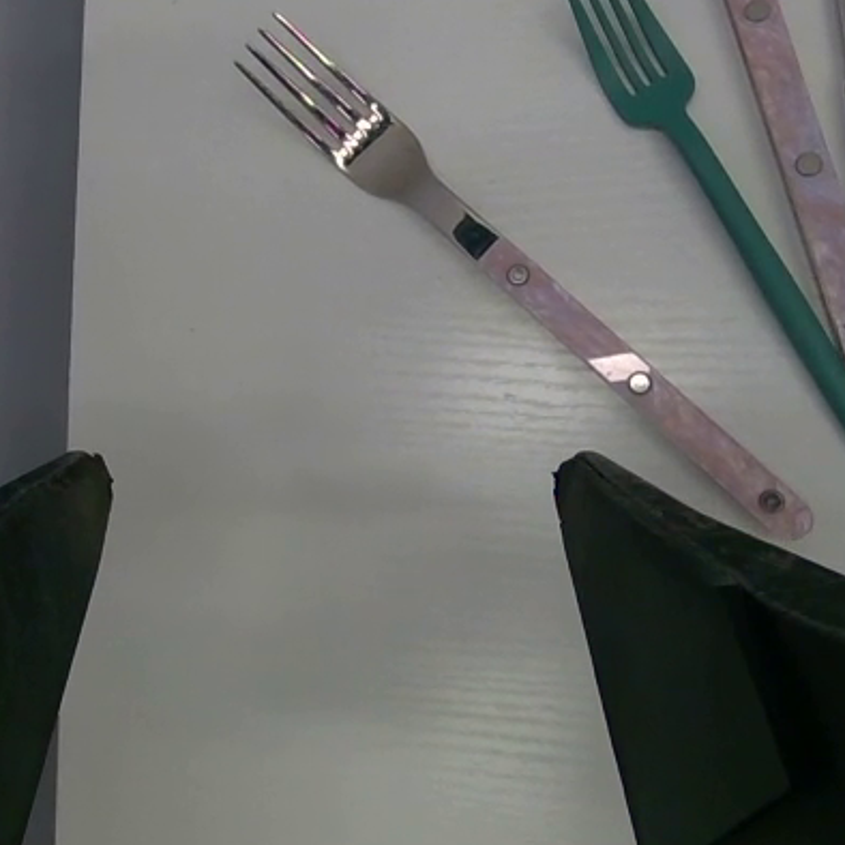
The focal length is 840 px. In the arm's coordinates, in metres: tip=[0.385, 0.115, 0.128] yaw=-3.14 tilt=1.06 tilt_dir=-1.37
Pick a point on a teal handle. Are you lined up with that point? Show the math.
Teal handle: pixel (798, 320)
Where the gripper would land, going straight down: (463, 473)
Error right in the image ≈ 0.094 m
Error up in the image ≈ 0.039 m
Image right, in the arm's axes = (cos(yaw), sin(yaw)) = (cos(-3.14), sin(-3.14)) = (-1.000, -0.002)
Image up, in the arm's axes = (-sin(yaw), cos(yaw)) = (0.002, -1.000)
Move = error right × image right + error up × image up = 0.094 × (-1.000, -0.002) + 0.039 × (0.002, -1.000) = (-0.094, -0.039) m
New position = tip + move = (0.385, 0.115) + (-0.094, -0.039) = (0.291, 0.076) m
Distance to move = √((-0.094)² + (-0.039)²) = 0.102 m
Lined up (within 0.02 m)? 0.102 ≥ 0.02, so no
